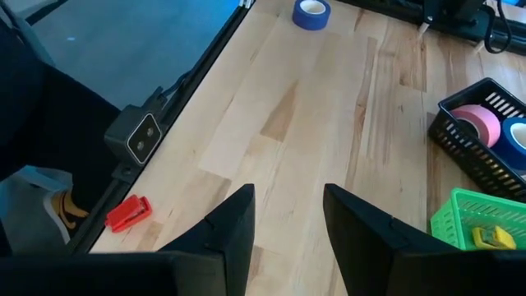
Question: To keep clear of the red stapler, should the operator jog the gripper to the left or right, as seen in the camera image?
Answer: right

Question: Would the black basket near (x=486, y=168) be cut away before the middle if you cropped the photo bit by bit from its right side?
Answer: yes

Question: Would the NumPy slice img[:, :img.shape[1] // 2] include the red stapler?
Answer: yes

